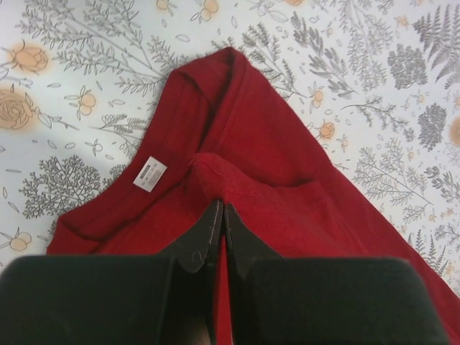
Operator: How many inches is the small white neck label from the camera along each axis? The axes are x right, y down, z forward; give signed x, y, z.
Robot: (-2.3, -0.2, 9.1)
